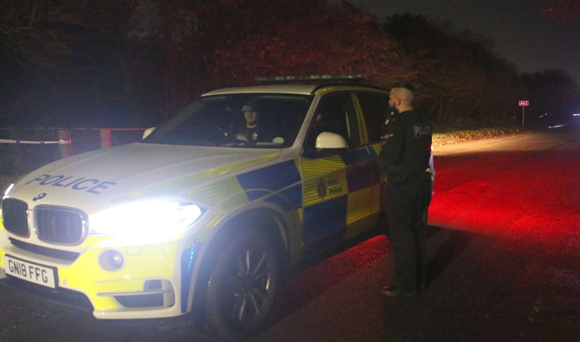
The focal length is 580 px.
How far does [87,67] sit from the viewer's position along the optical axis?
1916 centimetres

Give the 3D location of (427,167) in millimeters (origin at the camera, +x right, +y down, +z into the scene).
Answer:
(1105, -27, 4633)

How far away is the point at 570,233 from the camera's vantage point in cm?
714

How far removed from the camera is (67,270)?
134 inches

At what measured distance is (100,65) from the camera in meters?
20.0

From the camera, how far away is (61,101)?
18000 millimetres

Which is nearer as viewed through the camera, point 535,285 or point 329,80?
point 535,285

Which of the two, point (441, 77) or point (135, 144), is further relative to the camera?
point (441, 77)

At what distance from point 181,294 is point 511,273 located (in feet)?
11.3

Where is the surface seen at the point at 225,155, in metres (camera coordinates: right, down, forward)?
(-0.47, -0.11, 4.22)

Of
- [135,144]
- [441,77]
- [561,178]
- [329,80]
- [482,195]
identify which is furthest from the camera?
[441,77]

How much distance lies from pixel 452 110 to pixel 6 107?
46.2 metres

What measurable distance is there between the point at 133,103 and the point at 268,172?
17839mm

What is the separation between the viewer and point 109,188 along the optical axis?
3564 millimetres

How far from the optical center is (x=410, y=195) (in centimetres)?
457

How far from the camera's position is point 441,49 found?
42.0m

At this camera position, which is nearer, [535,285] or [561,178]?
[535,285]

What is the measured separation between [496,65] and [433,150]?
37.2 meters

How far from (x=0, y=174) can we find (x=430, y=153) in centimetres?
1044

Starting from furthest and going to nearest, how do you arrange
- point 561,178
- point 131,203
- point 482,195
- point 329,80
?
point 561,178 > point 482,195 > point 329,80 > point 131,203

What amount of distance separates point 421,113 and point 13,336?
11.9ft

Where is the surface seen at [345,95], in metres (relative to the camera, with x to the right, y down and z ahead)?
(0.51, -0.69, 5.30)

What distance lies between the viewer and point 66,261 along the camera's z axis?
3.46 m
